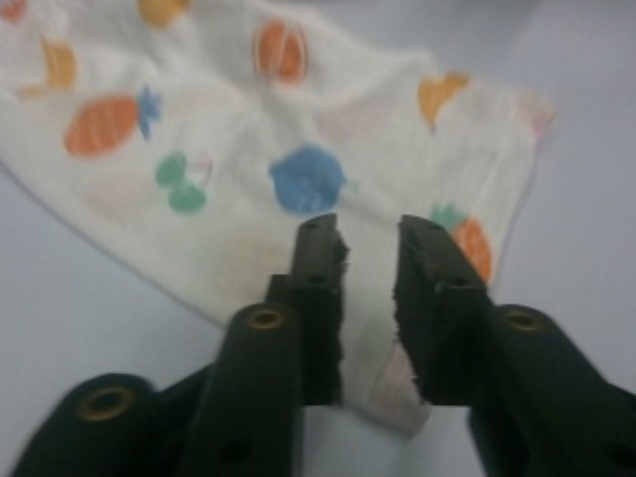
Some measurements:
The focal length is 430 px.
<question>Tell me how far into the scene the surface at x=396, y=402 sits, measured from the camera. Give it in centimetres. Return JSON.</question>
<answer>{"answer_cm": 12.7}</answer>
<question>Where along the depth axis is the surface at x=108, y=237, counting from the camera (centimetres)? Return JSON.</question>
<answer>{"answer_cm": 15.7}</answer>
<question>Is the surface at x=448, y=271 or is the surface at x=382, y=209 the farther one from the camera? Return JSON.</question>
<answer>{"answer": "surface at x=382, y=209"}</answer>
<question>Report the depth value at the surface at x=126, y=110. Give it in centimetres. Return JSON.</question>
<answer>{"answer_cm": 18.7}</answer>
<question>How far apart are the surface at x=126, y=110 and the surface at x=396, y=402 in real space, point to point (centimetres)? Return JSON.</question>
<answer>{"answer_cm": 16.0}</answer>
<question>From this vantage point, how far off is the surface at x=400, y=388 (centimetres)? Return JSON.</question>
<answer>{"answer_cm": 12.9}</answer>
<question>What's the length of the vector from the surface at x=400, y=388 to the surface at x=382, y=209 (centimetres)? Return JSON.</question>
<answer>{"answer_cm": 6.4}</answer>
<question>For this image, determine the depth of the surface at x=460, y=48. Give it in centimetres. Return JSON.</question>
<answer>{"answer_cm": 21.1}</answer>
